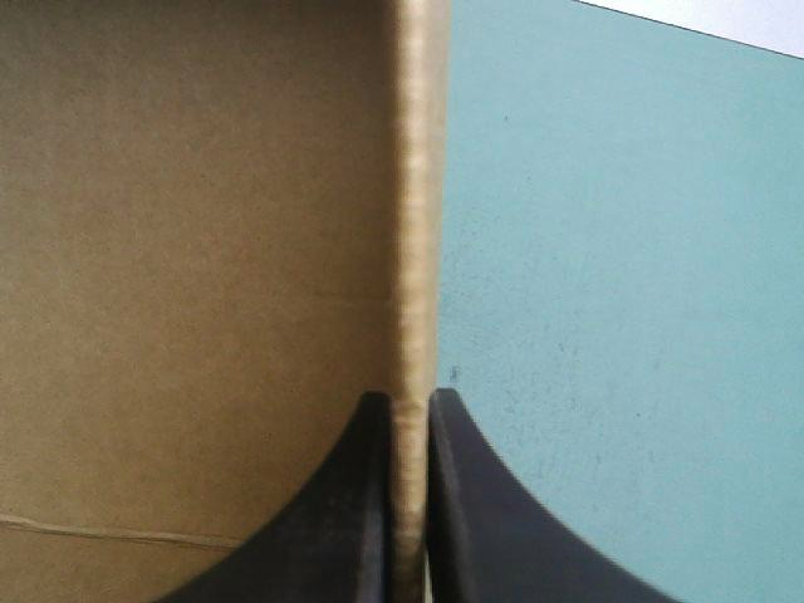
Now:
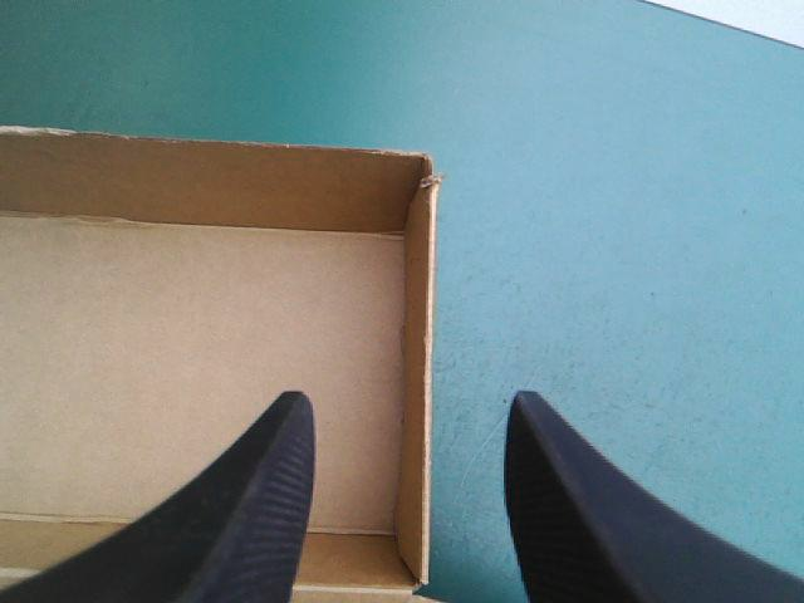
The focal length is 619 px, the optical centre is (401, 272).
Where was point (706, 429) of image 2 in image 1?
[479, 281]
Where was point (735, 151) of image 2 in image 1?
[495, 71]
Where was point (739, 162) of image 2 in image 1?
[498, 79]
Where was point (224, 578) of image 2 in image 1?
on the gripper
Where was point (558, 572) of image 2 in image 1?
on the gripper
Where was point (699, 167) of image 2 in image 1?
[466, 85]
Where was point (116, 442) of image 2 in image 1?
out of view
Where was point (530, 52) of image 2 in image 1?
out of view
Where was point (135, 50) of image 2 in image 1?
out of view
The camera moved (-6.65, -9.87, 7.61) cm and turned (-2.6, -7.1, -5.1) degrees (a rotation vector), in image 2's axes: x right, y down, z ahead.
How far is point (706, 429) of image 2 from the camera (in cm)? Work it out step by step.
Match in image 1: (479, 281)
Lens distortion: small
With the camera's turn undone = (479, 281) rotated by (2.6, 7.1, 5.1) degrees = (559, 263)
Disparity in y = 263 - 429 = -166 px
Pixels from centre = 263 - 272 = -9 px
Depth = (focal length * move down - pixels from centre * move ahead) / disparity = (619 * (-9.87) - (-9) * 7.61) / (-166) = (-6109.53 - (-68.49)) / (-166) = -6041.04 / (-166) = 36.4 cm
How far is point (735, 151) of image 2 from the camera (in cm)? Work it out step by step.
Match in image 1: (495, 71)
Lens distortion: small
With the camera's turn undone = (495, 71) rotated by (2.6, 7.1, 5.1) degrees = (597, 46)
Disparity in x = 597 - 735 = -138 px
Pixels from centre = 597 - 401 = 196 px
Depth = (focal length * move right - pixels from centre * move ahead) / disparity = (619 * (-6.65) - 196 * 7.61) / (-138) = (-4116.35 - 1491.56) / (-138) = -5607.91 / (-138) = 40.6 cm
